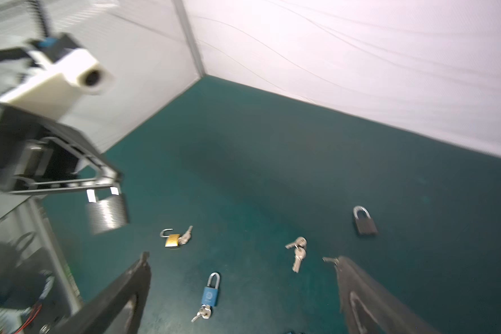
Measured at the fingertips, my distance to the blue padlock at (210, 291) is 0.299 m.
Measured at the fingertips, my distance to the grey padlock at (108, 215) is 0.147 m.
Measured at the fingertips, my distance to the dark padlock at (364, 222) is 0.354 m.
Measured at the fingertips, my distance to the small silver key at (185, 237) is 0.355 m.
